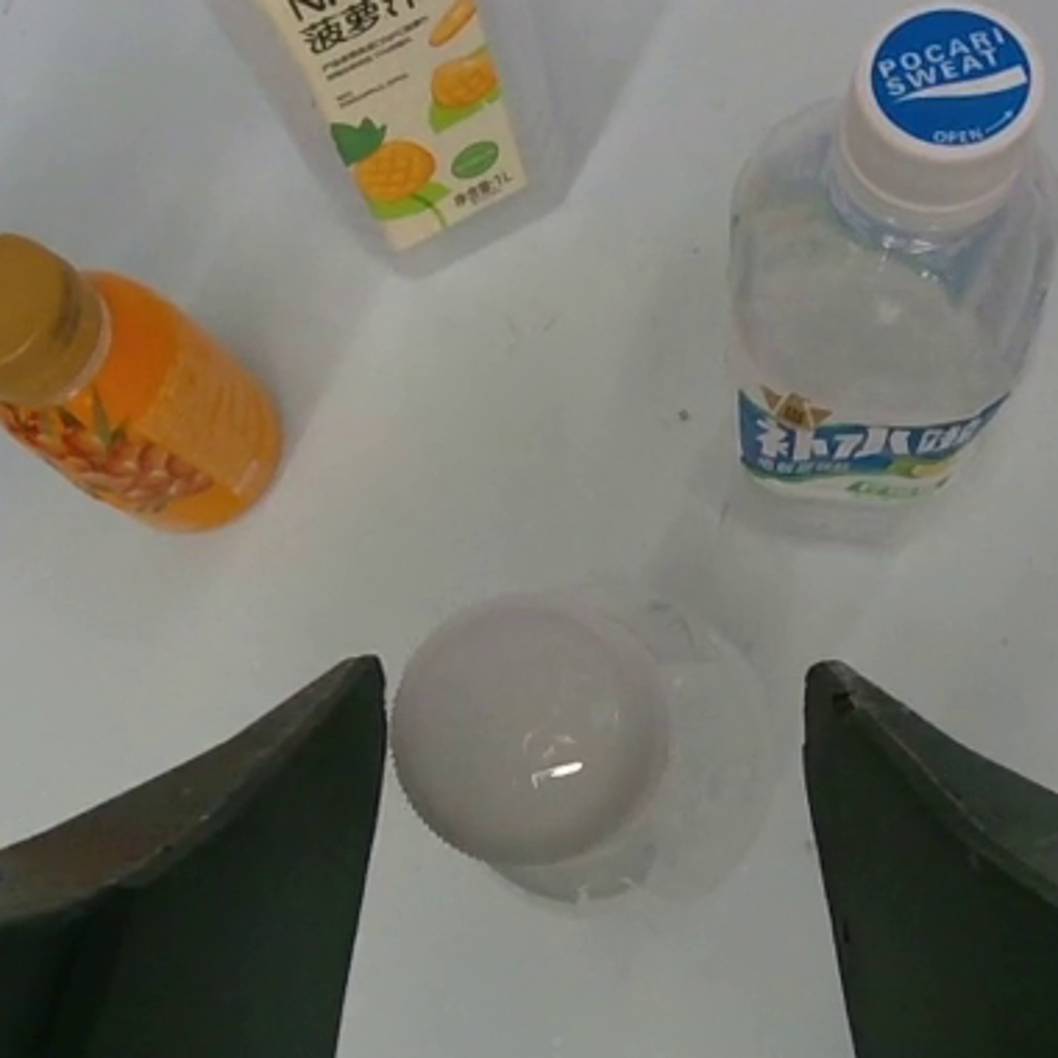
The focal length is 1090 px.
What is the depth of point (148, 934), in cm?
7.4
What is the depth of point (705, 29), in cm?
40.1
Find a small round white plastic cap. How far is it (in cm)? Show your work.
Position in the image: (527, 722)
Edge pixels: (393, 730), (666, 730)
Size in the image = 666 - 393 = 273 px
True size ≈ 3.4 cm
Distance = focal length × true size / size in the image = 1090 × 3.4 / 273 = 13.6 cm
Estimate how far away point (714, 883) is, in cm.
33.2
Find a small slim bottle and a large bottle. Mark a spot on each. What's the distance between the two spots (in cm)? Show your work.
Small slim bottle: at (96, 371), depth ≈ 29.0 cm
Large bottle: at (900, 212), depth ≈ 18.0 cm
Offset across the image ≈ 18.5 cm
Depth offset = 29.0 - 18.0 = 11.0 cm
Distance = √(offset across the image² + depth offset²) = √(18.5² + 11.0²) = 21.5 cm
